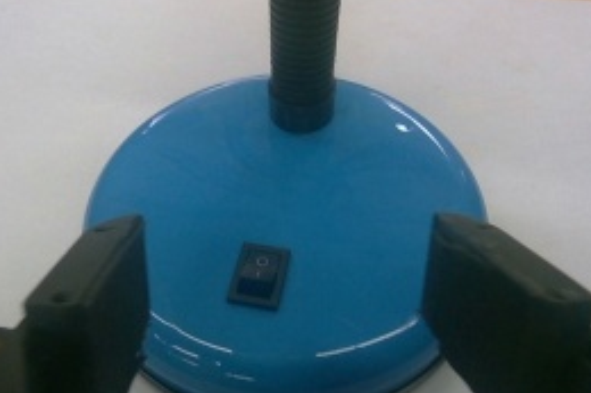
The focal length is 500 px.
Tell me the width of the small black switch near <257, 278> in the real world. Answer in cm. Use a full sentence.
Measured across, the small black switch near <257, 278> comes to 1.4 cm.
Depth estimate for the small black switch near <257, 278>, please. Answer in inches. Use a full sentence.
Along the camera's viewing axis, the small black switch near <257, 278> is 5.8 in out.
